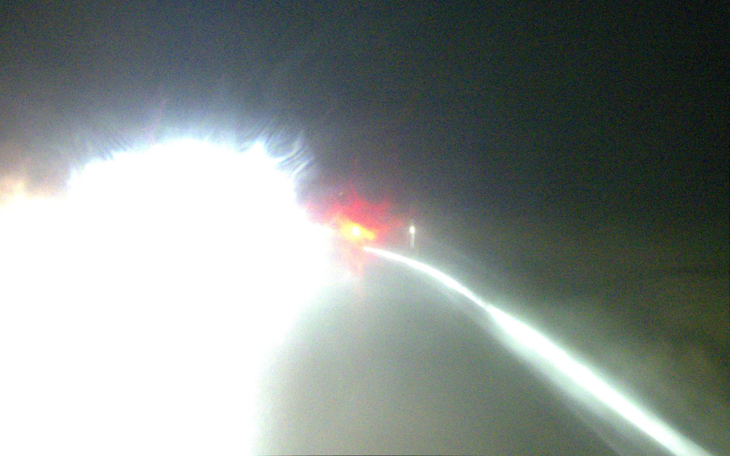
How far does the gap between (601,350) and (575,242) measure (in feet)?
59.4

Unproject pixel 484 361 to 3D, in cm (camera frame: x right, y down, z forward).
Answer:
(122, 138, 1306)

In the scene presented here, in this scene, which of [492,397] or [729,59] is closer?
[492,397]

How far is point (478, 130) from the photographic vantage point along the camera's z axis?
50.2m

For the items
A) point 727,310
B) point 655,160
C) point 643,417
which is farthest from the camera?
point 655,160

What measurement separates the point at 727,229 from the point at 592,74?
8075 millimetres

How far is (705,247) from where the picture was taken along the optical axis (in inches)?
979

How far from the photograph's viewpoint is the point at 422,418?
9.32 m

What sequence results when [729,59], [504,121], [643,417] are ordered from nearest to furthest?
[643,417] → [729,59] → [504,121]

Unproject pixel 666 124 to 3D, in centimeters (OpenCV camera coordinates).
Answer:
(638, -207, 2735)

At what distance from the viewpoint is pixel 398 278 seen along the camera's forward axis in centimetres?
2504

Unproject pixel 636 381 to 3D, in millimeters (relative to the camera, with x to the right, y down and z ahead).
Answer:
(2164, 1243, 10301)

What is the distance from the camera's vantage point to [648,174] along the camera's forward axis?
32.7 metres

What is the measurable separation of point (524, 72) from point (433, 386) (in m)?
38.8

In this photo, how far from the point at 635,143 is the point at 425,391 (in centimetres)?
2127

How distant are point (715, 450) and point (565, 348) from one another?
5704 mm

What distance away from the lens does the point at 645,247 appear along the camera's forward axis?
28.4 meters

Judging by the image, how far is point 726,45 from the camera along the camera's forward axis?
2325 centimetres

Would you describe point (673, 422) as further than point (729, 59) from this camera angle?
No

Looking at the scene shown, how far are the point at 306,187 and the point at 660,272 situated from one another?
22.5 feet

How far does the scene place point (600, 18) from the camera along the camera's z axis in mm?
32109

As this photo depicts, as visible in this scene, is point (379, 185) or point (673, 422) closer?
point (673, 422)

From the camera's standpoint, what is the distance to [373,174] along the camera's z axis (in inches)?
979
